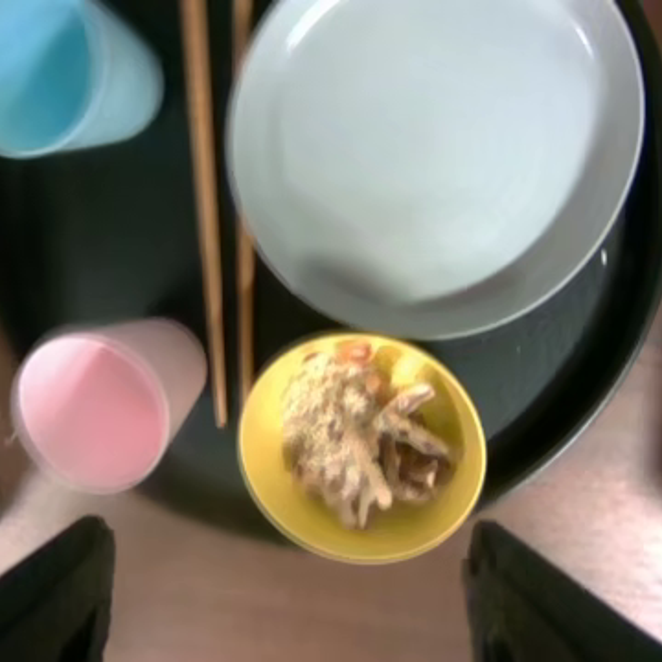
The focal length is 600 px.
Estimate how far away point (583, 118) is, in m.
0.275
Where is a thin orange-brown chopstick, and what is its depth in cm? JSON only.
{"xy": [194, 72], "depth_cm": 31.0}
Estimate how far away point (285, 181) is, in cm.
31.0
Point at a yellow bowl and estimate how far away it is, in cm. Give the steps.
Pixel: (407, 530)
Opposite edges: (239, 448), (484, 448)
Apparent size = 484 - 239 = 245 px
Real size ≈ 12.2 cm
Distance = focal length × real size / apparent size = 600 × 12.2 / 245 = 29.9 cm
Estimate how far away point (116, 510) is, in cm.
39.5
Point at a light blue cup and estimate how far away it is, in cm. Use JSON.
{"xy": [43, 70], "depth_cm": 27.4}
